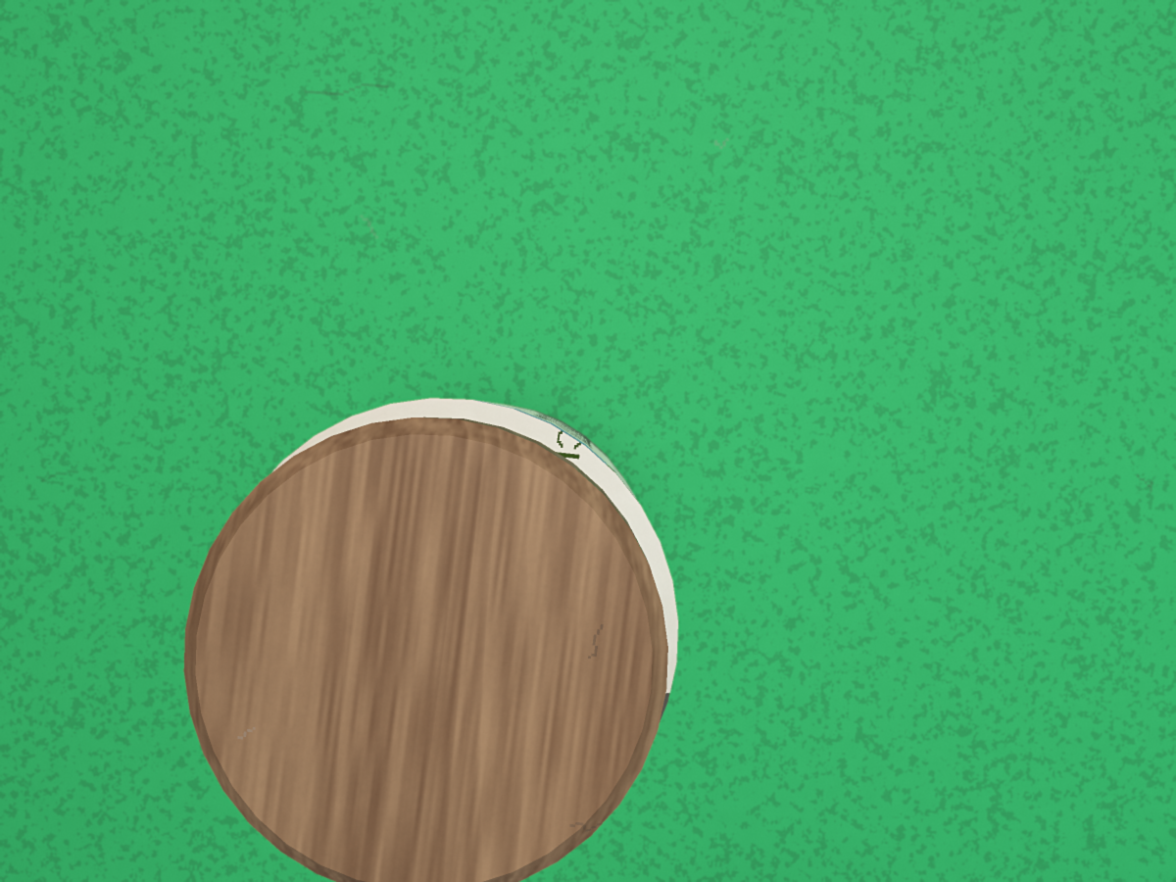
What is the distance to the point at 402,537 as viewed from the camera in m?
0.147

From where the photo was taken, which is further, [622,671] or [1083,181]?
[1083,181]

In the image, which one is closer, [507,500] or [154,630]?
[507,500]

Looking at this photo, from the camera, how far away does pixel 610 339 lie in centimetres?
26.0

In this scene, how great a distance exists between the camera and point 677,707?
26.1 cm

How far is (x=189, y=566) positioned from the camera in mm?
261

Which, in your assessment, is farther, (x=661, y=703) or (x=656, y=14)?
(x=656, y=14)

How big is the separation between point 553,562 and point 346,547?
0.024 m

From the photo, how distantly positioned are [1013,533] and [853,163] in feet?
0.275

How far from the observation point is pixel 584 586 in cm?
14.8

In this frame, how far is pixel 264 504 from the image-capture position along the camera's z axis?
14.7cm

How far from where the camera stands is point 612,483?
0.166m

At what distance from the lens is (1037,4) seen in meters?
0.259

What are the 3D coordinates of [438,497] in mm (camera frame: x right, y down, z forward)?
(-18, 7, 147)

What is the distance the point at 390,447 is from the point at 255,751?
0.039 meters

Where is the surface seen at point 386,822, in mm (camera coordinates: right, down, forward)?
(-24, 45, 148)
